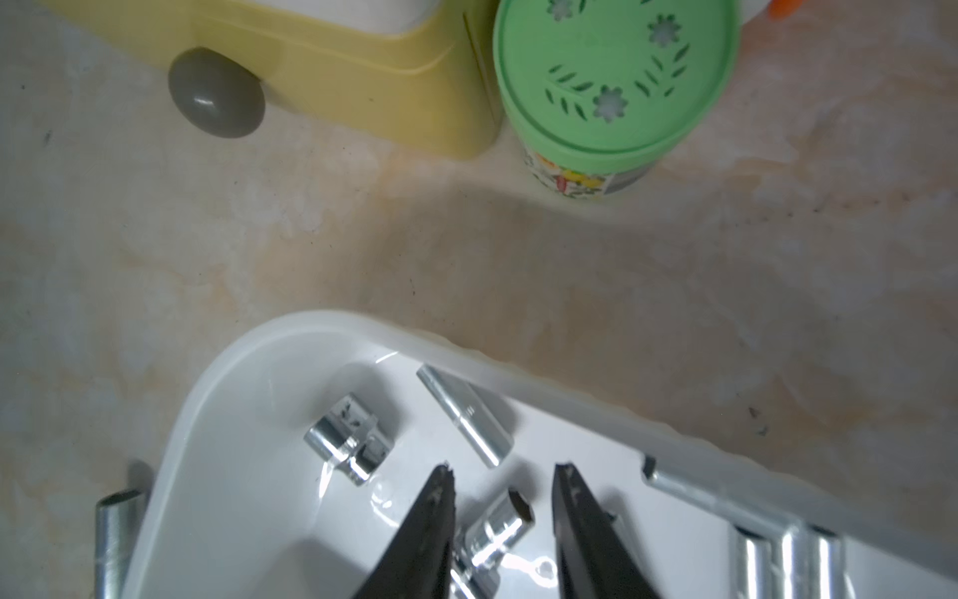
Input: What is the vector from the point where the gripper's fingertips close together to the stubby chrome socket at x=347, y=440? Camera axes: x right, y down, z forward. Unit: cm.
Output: [-6.1, 0.6, 4.4]
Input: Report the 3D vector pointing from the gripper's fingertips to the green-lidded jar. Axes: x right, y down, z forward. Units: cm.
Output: [3.2, -10.8, -0.2]
